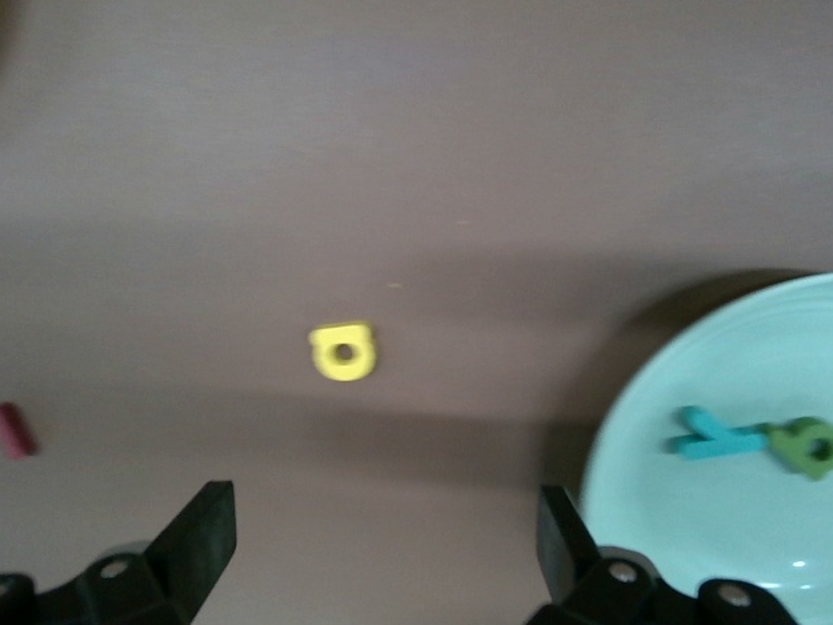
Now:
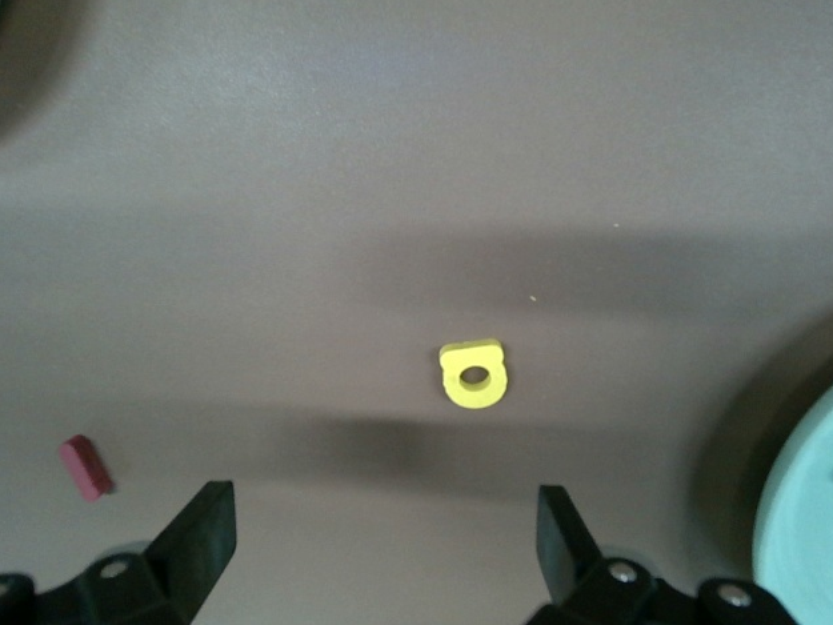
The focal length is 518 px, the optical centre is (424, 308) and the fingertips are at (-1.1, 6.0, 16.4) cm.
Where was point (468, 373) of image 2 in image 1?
[340, 349]
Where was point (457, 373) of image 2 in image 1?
[330, 349]
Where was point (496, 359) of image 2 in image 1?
[366, 338]
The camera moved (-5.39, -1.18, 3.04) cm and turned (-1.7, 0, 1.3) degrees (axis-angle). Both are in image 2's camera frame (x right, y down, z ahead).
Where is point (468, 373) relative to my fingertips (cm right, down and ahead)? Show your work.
Match in image 1: (340, 349)
Lens distortion: small
With the camera's turn undone = (340, 349) rotated by (1.7, 0, -1.3) degrees = (341, 335)
Shift in x = 341 − 468 = -127 px
Pixels from centre = 341 − 424 = -83 px
Depth = (focal length × move right − pixels from centre × move ahead) / shift = (518 × (-5.39) − (-83) × 3.04) / (-127) = (-2792.02 − (-252.32)) / (-127) = -2539.7 / (-127) = 20.0 cm
Right of the camera = (x − centre x) × depth / focal length = (468 − 424) × 20.0 / 518 = 1.7 cm
Down from the camera = (y − centre y) × depth / focal length = (373 − 308) × 20.0 / 518 = 2.5 cm
From the fingertips = (right, down, depth) − fingertips = (1.7, 2.5, 20.0) − (-1.1, 6.0, 16.4) = (2.8, -3.5, 3.6) cm
If I closed now, would that point be between the fingertips? no
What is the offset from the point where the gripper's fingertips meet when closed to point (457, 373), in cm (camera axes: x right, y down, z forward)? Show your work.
Match in image 1: (330, 349)
Lens distortion: small
With the camera's turn undone = (330, 349) rotated by (1.7, 0, -1.3) degrees = (331, 336)
Shift in x = 331 − 457 = -126 px
Pixels from centre = 331 − 424 = -93 px
Depth = (focal length × move right − pixels from centre × move ahead) / shift = (518 × (-5.39) − (-93) × 3.04) / (-126) = (-2792.02 − (-282.72)) / (-126) = -2509.3 / (-126) = 19.9 cm
Right of the camera = (x − centre x) × depth / focal length = (457 − 424) × 19.9 / 518 = 1.3 cm
Down from the camera = (y − centre y) × depth / focal length = (373 − 308) × 19.9 / 518 = 2.5 cm
From the fingertips = (right, down, depth) − fingertips = (1.3, 2.5, 19.9) − (-1.1, 6.0, 16.4) = (2.4, -3.5, 3.5) cm
If I closed now, would that point be between the fingertips? no
